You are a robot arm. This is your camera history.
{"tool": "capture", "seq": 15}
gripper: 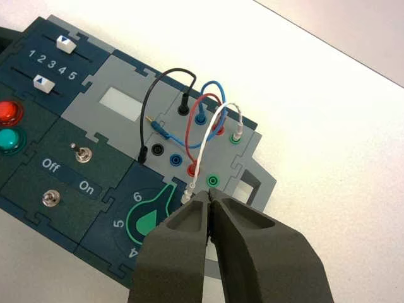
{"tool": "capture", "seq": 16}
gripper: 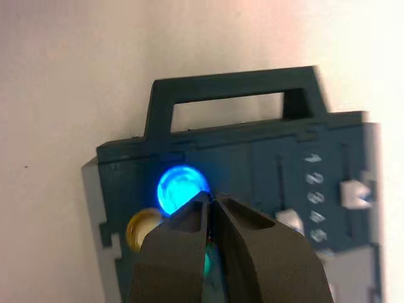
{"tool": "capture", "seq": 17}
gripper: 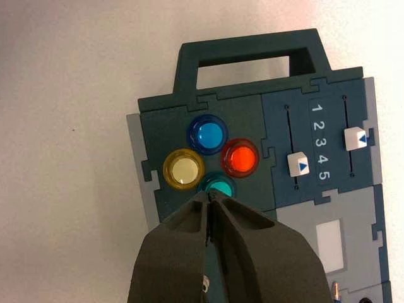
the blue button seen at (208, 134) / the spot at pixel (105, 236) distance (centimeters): 17.6
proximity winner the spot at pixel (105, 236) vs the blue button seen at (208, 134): blue button seen at (208, 134)
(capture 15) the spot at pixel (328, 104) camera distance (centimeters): 43.8
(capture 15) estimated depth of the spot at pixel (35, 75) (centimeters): 30.4
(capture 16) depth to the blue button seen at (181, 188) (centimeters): 16.8
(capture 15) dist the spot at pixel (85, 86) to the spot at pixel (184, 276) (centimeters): 29.3
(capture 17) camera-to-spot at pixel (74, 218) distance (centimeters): 28.3
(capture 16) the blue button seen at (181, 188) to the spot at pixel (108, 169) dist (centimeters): 4.7
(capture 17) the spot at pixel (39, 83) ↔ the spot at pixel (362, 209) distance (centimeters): 33.8
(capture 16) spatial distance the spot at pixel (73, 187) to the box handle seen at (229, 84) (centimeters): 16.7
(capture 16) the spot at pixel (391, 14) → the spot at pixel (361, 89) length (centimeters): 9.1
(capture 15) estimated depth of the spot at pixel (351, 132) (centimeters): 42.6
